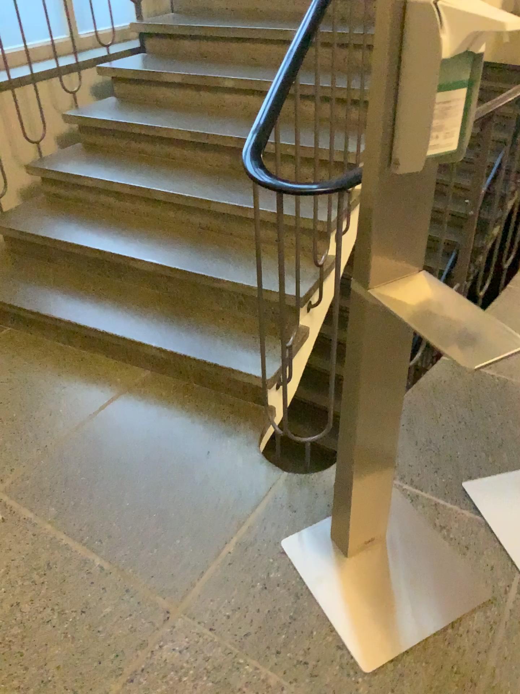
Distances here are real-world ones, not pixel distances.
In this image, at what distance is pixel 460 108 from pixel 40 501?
5.04ft

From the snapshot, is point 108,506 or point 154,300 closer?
point 108,506

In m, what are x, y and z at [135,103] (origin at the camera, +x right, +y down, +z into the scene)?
(-0.65, -1.25, 3.05)

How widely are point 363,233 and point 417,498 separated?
3.18 feet

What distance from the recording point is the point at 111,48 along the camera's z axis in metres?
3.39

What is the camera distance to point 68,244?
2.53m

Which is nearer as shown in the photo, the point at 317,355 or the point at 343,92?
the point at 317,355

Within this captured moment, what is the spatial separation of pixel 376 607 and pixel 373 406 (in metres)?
0.54

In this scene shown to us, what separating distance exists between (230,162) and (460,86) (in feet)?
6.30

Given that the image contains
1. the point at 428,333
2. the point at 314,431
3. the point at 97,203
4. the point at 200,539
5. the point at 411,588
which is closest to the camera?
the point at 428,333

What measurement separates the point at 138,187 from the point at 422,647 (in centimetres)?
209

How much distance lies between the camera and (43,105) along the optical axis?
3.14 m

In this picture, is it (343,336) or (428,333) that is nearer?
(428,333)

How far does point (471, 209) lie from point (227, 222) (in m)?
0.99

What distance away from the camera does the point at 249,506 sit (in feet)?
5.54

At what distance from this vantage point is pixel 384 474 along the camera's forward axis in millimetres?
1465

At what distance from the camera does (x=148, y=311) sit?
2.29 meters

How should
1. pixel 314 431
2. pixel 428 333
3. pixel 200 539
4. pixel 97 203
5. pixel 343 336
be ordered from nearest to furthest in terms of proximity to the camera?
pixel 428 333 < pixel 343 336 < pixel 200 539 < pixel 314 431 < pixel 97 203

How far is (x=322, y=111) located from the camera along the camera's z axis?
2.50 meters

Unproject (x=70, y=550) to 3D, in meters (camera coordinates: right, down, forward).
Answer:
(-0.52, 0.58, 1.59)

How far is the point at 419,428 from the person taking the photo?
6.29 feet

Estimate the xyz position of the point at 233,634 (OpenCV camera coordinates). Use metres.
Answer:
(-0.06, 0.71, 1.38)

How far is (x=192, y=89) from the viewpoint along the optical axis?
288 centimetres
